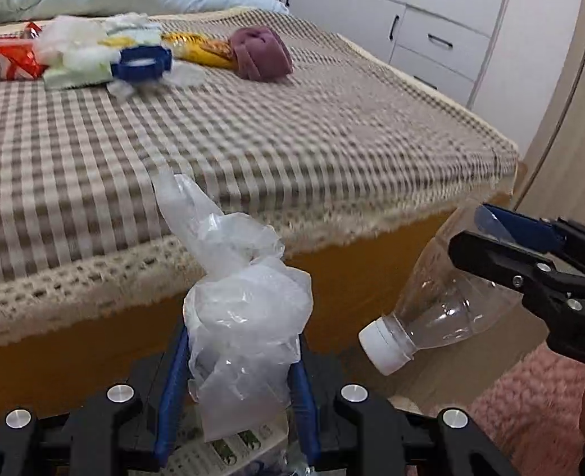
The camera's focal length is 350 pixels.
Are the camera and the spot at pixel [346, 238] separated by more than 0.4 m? No
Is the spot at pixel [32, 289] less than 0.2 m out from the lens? Yes
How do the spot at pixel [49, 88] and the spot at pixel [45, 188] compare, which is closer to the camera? Closer: the spot at pixel [45, 188]
